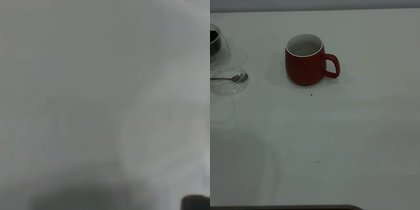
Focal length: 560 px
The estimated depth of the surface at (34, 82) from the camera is 107 mm.
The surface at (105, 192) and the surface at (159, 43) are 41 mm apart.
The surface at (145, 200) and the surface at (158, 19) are 46 mm apart.
